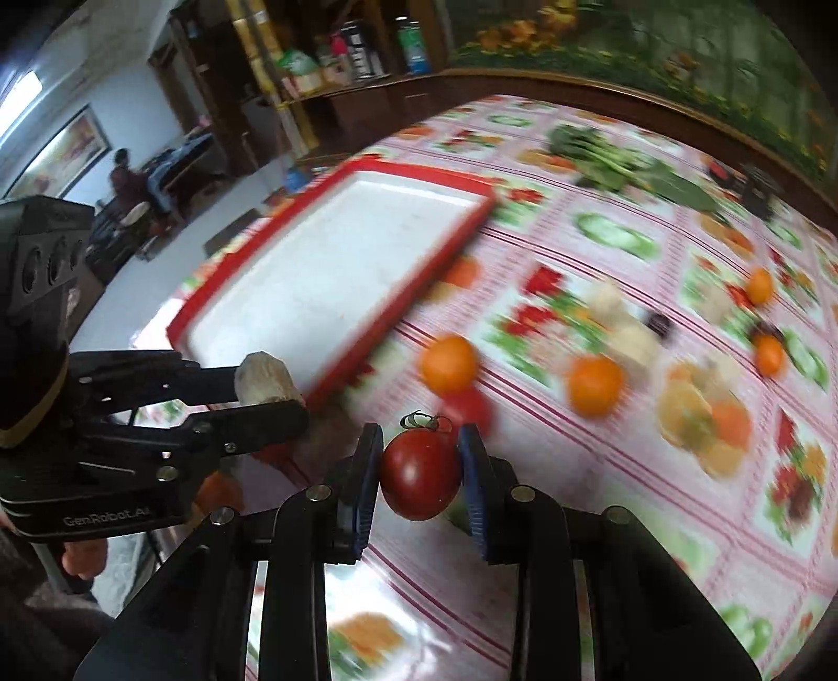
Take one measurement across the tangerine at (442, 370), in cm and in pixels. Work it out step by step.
True size ≈ 3.3 cm
Opposite edges: (426, 386), (471, 345)
Size in pixels = √((471 - 426)² + (386 - 345)²) = 61 px
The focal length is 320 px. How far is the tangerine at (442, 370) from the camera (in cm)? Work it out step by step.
Distance from the camera = focal length · true size / size in pixels = 320 · 3.3 / 61 = 17.3 cm
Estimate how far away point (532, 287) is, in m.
0.222
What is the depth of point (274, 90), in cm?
137.9
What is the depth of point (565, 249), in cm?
23.7
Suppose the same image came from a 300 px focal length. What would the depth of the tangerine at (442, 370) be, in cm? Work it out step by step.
Distance from the camera = focal length · true size / size in pixels = 300 · 3.3 / 61 = 16.2 cm
